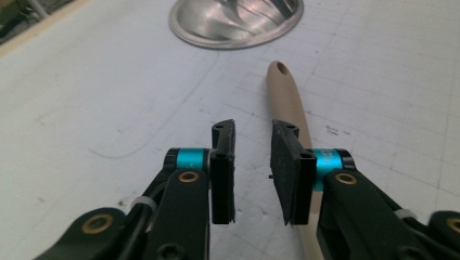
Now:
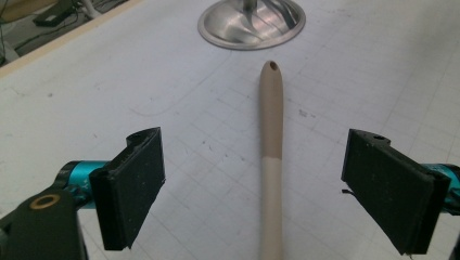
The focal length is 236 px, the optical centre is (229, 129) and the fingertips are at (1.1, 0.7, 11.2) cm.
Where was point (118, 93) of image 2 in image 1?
[72, 128]
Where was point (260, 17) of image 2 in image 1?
[242, 5]
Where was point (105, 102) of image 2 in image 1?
[54, 143]
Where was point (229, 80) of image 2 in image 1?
[223, 93]
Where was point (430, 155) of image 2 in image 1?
out of view
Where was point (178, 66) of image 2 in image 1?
[151, 79]
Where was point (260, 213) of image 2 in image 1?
out of view
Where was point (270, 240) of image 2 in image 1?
out of view
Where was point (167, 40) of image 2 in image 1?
[132, 45]
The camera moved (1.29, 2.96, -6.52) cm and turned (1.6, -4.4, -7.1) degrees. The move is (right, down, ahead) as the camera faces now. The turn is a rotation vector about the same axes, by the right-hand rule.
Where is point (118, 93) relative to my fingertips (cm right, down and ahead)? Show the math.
In image 1: (72, 128)
Lens distortion: small
With the camera's turn undone = (72, 128) rotated by (-1.6, 4.4, 7.1) degrees = (98, 117)
Parallax in y = 117 - 93 = 24 px
Pixels from centre = 117 - 129 = -12 px
Depth = (focal length * move down - pixels from centre * move ahead) / parallax = (236 * 2.96 - (-12) * (-6.52)) / 24 = (698.56 - 78.24) / 24 = 620.32 / 24 = 25.8 cm
Right of the camera = (x - centre x) * depth / focal length = (118 - 229) * 25.8 / 236 = -12.1 cm
Down from the camera = (y - centre y) * depth / focal length = (93 - 129) * 25.8 / 236 = -3.9 cm
Offset = (right, down, depth) - fingertips = (-12.1, -3.9, 25.8) - (1.1, 0.7, 11.2) = (-13.2, -4.6, 14.6) cm
If I closed now, would that point be between the fingertips? no
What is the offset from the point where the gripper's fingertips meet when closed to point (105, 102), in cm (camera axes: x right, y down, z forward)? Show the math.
In image 1: (54, 143)
Lens distortion: small
With the camera's turn undone = (54, 143) rotated by (-1.6, 4.4, 7.1) degrees = (80, 129)
Parallax in y = 129 - 102 = 27 px
Pixels from centre = 129 - 129 = 0 px
Depth = (focal length * move down - pixels from centre * move ahead) / parallax = (236 * 2.96 - 0 * (-6.52)) / 27 = (698.56 - 0) / 27 = 698.56 / 27 = 25.9 cm
Right of the camera = (x - centre x) * depth / focal length = (105 - 229) * 25.9 / 236 = -13.6 cm
Down from the camera = (y - centre y) * depth / focal length = (102 - 129) * 25.9 / 236 = -3.0 cm
Offset = (right, down, depth) - fingertips = (-13.6, -3.0, 25.9) - (1.1, 0.7, 11.2) = (-14.7, -3.7, 14.7) cm
If I closed now, would that point be between the fingertips? no
